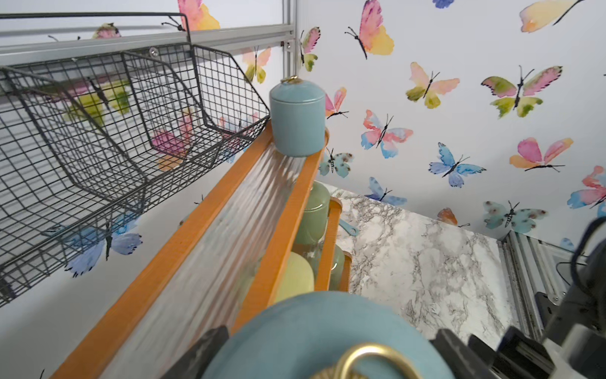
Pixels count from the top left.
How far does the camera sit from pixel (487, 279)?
56.1 cm from the camera.

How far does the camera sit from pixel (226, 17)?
51.6 cm from the camera.

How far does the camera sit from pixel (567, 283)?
54.7 cm from the camera.

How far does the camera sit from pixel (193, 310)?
19.1 cm from the camera.

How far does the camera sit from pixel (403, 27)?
58.8 cm from the camera.

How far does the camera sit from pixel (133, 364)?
16.2 cm from the camera.

